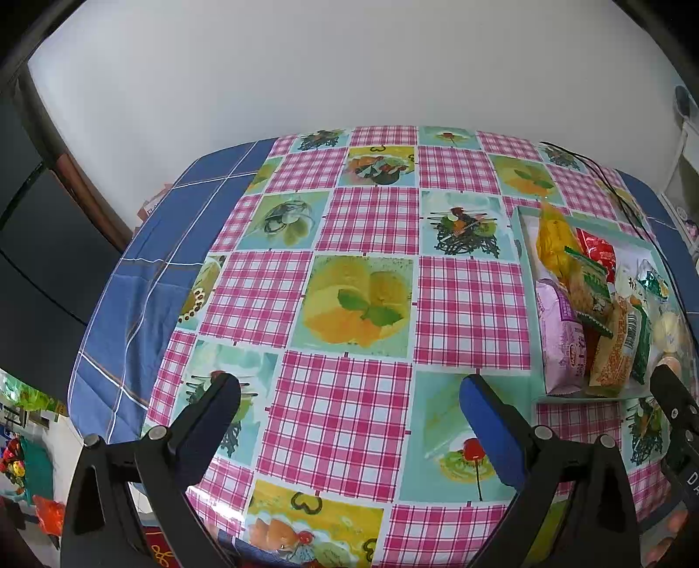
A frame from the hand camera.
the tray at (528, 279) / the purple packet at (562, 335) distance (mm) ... 78
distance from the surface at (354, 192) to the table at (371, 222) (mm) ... 68
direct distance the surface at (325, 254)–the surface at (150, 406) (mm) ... 288
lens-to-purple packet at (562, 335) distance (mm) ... 162
